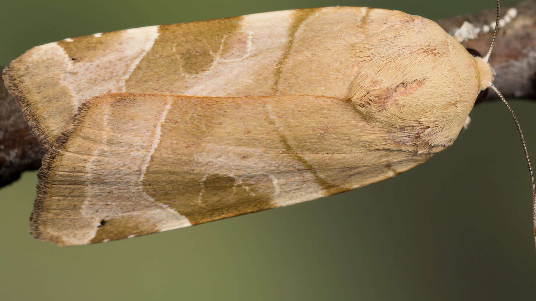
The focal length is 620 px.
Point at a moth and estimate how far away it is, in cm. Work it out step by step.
Pixel: (237, 113)
Edges: (45, 147), (490, 68)
Span in pixels = √((490 − 45)² + (147 − 68)²) = 452 px
Actual span ≈ 2.5 cm
Depth = focal length × actual span ÷ span in pixels = 620 × 2.5 ÷ 452 = 3.4 cm
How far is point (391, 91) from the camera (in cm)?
3.4
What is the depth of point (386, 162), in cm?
3.6
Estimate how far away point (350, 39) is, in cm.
3.5
